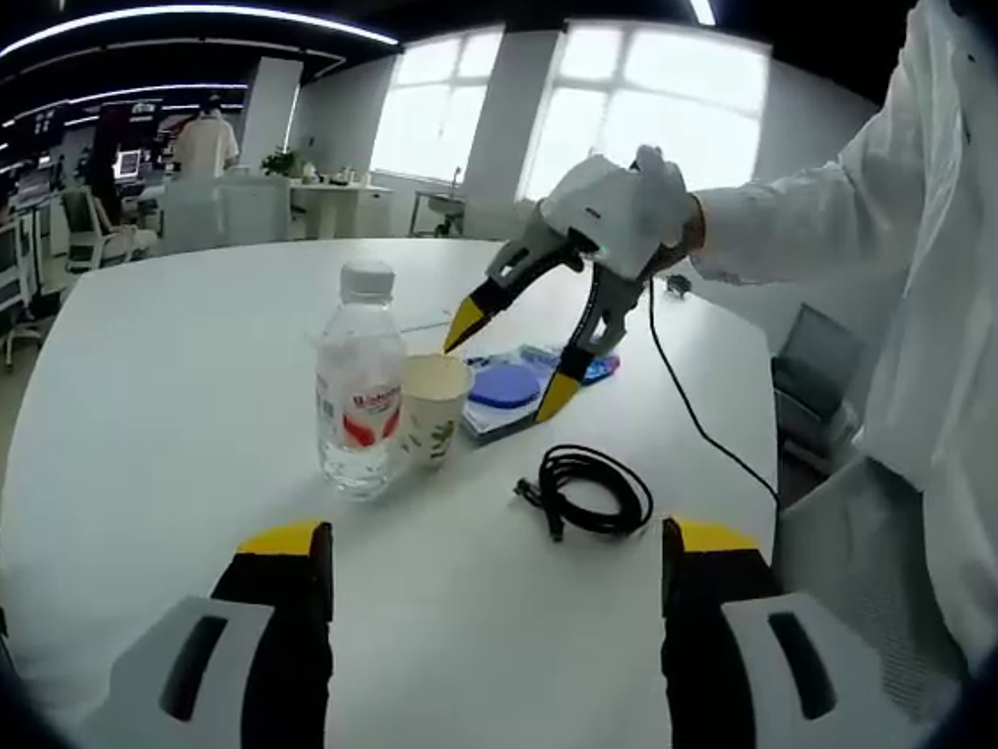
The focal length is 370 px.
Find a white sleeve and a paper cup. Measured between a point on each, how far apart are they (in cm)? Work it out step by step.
White sleeve: pixel (767, 223), depth ≈ 22.0 cm
Paper cup: pixel (438, 382), depth ≈ 31.1 cm
Offset in the image plane ≈ 28.9 cm
Depth offset = 31.1 − 22.0 = 9.1 cm
Straight-line distance = √(offset in the image plane² + depth offset²) = √(28.9² + 9.1²) = 30.3 cm
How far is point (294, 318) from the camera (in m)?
0.496
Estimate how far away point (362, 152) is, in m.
4.107
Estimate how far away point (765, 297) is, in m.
1.865
